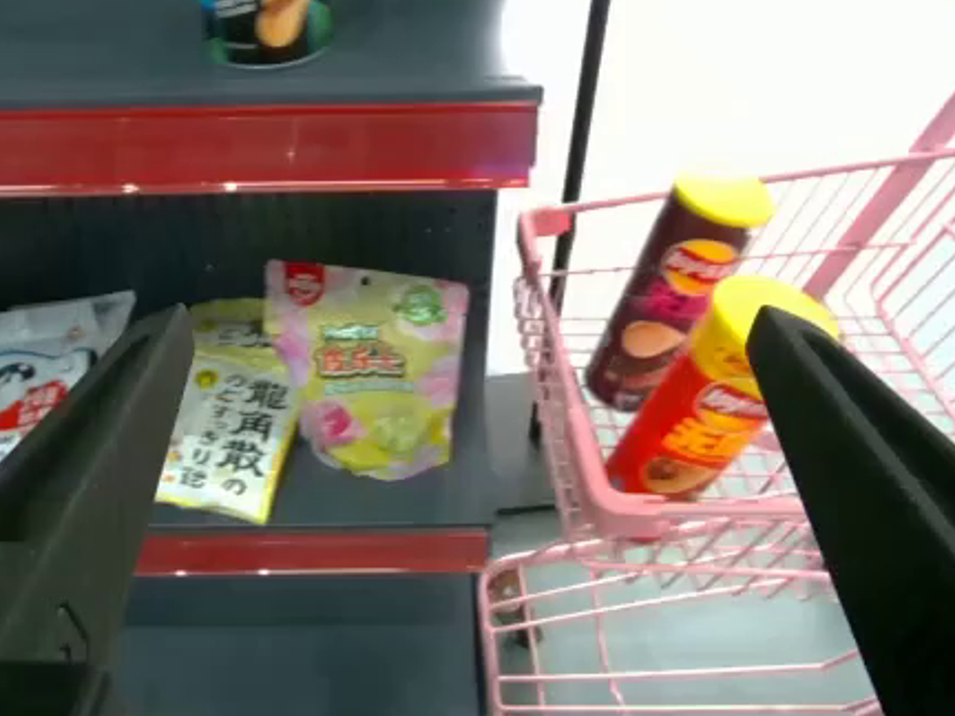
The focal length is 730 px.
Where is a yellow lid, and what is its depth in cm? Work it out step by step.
Location: (730, 199)
Opposite edges: (678, 196), (773, 204)
Span in pixels = √((773 − 678)² + (204 − 196)²) = 95 px
Physical span ≈ 6.1 cm
Depth = focal length × physical span / span in pixels = 730 × 6.1 / 95 = 46.9 cm
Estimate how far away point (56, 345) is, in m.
0.745
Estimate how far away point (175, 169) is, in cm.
35.3
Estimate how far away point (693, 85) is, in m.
2.256
